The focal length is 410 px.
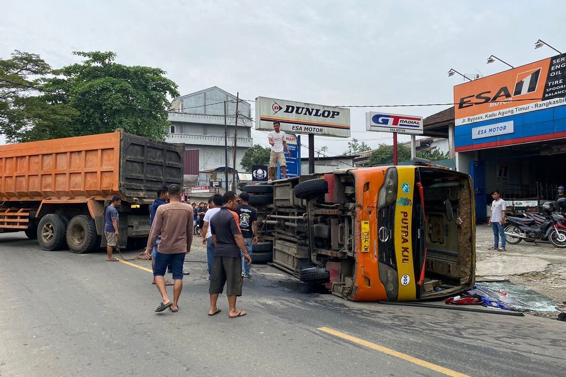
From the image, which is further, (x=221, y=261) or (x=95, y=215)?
(x=95, y=215)

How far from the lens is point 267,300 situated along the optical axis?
5945mm

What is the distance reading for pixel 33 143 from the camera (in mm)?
11766

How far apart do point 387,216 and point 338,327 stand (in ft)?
5.73

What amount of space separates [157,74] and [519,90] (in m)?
22.9

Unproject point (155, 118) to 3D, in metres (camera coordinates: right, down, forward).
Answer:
(-9.01, -4.91, 28.80)

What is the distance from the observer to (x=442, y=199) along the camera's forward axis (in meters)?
6.95

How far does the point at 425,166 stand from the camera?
19.6 feet

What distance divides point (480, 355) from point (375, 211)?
2227 mm

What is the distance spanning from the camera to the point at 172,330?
457 cm

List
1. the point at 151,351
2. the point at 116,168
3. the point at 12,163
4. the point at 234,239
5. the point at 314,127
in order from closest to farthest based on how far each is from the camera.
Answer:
the point at 151,351 < the point at 234,239 < the point at 116,168 < the point at 12,163 < the point at 314,127

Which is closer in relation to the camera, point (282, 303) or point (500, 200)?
point (282, 303)

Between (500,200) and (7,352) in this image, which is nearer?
(7,352)

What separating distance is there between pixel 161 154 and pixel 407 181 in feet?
25.9

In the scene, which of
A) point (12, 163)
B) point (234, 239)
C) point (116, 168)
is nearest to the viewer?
point (234, 239)

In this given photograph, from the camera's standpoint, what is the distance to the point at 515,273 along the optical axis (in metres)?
7.98

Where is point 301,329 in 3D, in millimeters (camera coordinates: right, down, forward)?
(203, 1570, 4547)

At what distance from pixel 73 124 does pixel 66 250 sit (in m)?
16.6

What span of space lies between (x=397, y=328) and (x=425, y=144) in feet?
135

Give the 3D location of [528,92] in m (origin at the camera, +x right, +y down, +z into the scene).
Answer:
(9.66, -3.78, 16.05)

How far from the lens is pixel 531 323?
5016 mm

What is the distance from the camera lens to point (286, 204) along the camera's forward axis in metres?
8.05

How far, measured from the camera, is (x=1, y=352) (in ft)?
13.1
